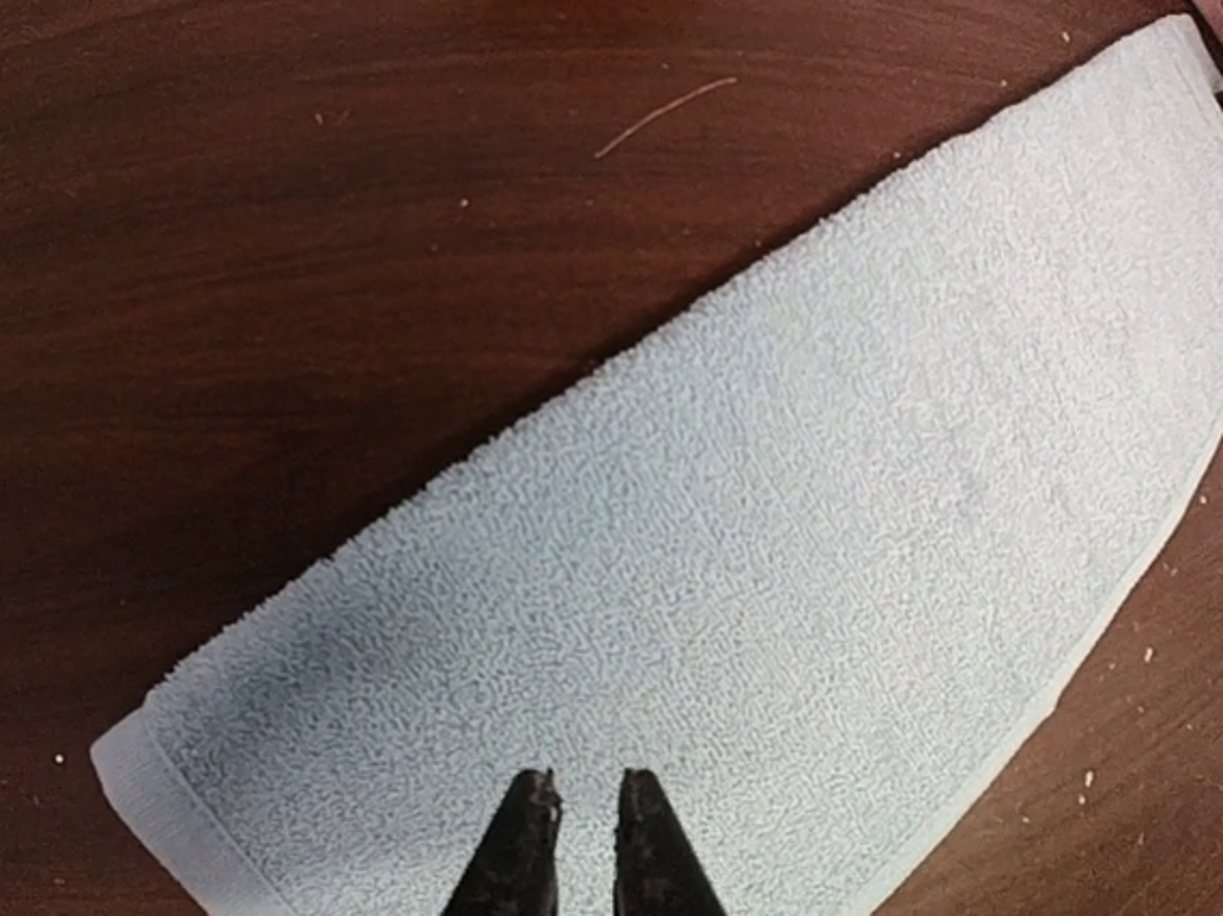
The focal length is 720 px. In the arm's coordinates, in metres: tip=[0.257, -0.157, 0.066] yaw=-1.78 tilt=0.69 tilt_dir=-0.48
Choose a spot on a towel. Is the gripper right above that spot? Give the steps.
Towel: pixel (796, 566)
Where the gripper would land: (528, 734)
Error right in the image ≈ 0.064 m
Error up in the image ≈ 0.036 m
Image right, in the arm's axes = (cos(yaw), sin(yaw)) = (cos(-1.78), sin(-1.78)) = (-0.208, -0.978)
Image up, in the arm's axes = (-sin(yaw), cos(yaw)) = (0.978, -0.208)
Move = error right × image right + error up × image up = 0.064 × (-0.208, -0.978) + 0.036 × (0.978, -0.208) = (0.022, -0.070) m
New position = tip + move = (0.257, -0.157) + (0.022, -0.070) = (0.279, -0.227) m
Distance to move = √(0.022² + (-0.070)²) = 0.073 m
Lined up (within 0.02 m)? 0.073 ≥ 0.02, so no
